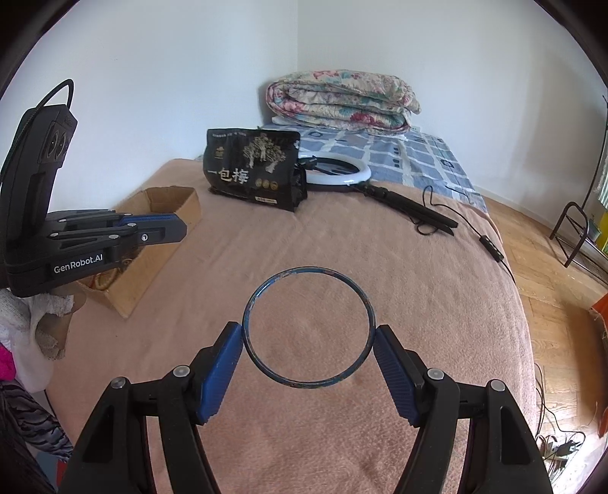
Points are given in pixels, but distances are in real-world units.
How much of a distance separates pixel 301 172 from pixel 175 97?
589 millimetres

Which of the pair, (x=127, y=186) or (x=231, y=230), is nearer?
(x=231, y=230)

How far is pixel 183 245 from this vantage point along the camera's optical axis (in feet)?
1.207

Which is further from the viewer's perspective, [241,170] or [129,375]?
[241,170]

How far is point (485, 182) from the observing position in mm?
1257

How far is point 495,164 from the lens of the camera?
1130 mm

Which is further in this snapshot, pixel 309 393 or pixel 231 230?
pixel 231 230

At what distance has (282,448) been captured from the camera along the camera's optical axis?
170mm

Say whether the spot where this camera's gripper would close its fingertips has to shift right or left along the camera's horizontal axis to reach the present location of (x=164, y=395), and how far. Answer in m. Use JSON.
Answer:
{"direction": "left", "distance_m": 0.046}

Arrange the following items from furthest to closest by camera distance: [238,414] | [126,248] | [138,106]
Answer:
1. [138,106]
2. [238,414]
3. [126,248]

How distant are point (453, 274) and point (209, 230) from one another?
428mm

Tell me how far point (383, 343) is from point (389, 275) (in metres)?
0.246

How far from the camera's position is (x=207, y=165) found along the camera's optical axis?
0.457m

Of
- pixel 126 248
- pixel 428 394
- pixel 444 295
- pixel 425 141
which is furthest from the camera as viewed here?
pixel 425 141

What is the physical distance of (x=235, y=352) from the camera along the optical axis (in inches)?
3.80

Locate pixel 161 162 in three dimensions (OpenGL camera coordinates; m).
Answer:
(-0.480, 0.336, -0.617)

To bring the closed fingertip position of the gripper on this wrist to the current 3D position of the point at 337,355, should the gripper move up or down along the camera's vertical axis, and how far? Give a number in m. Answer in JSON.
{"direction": "down", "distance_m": 0.064}

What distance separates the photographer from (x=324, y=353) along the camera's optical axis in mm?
243

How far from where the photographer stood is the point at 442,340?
24.6 cm

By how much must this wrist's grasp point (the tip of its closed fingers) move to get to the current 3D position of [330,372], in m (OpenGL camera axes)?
(0.025, -0.078, -0.099)

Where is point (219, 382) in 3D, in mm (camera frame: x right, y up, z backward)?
(-32, -44, -75)

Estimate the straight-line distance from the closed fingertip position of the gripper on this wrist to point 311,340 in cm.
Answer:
13.4

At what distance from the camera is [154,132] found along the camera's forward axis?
0.538 meters

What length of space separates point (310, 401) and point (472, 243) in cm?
42.2

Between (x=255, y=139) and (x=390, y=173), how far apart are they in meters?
0.420

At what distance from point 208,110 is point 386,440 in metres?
1.050

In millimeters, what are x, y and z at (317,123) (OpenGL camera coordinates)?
(57, 694, -1010)
